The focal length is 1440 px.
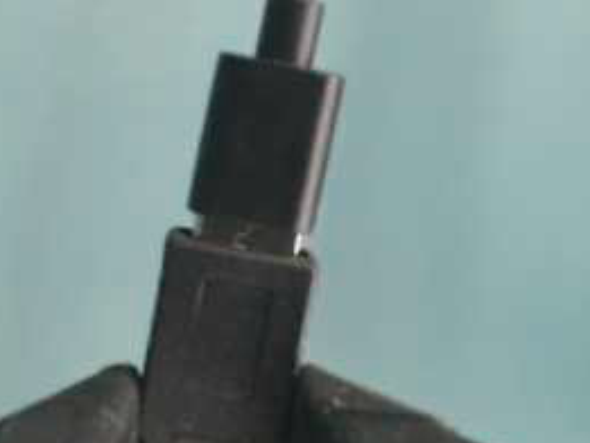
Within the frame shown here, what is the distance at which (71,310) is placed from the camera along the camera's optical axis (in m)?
0.25

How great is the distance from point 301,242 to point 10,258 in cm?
10.0

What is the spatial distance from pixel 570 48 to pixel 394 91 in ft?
0.20

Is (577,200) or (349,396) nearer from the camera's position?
(349,396)

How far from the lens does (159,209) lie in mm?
263

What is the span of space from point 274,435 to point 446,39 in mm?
178

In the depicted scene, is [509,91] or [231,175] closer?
[231,175]

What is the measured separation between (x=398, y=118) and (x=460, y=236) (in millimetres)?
34

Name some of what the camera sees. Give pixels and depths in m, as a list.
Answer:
- USB (267, 145): 0.156 m

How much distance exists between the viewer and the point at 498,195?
1.095 ft

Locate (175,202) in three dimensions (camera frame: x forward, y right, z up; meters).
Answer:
(0.265, -0.022, 0.004)

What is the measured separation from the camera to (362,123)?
300 mm

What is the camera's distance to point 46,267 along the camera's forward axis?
0.811ft

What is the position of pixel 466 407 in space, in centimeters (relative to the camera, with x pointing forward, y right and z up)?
(33.3, 3.9, -4.3)

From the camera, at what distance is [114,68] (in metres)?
0.25

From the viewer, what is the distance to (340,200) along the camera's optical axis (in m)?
0.30

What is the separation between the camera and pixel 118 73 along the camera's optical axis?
0.835 ft

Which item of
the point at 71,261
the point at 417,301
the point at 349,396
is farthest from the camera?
the point at 417,301
